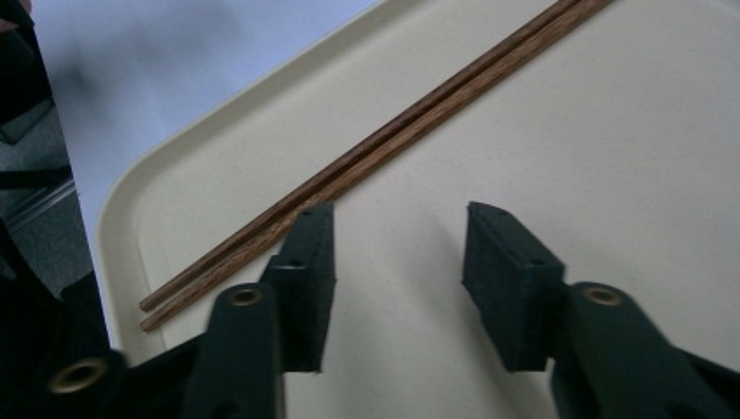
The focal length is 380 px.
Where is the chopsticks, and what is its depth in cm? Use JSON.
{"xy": [393, 131], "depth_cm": 15.7}
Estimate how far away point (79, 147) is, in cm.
20.6
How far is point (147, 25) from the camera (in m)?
0.239
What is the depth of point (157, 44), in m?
0.228
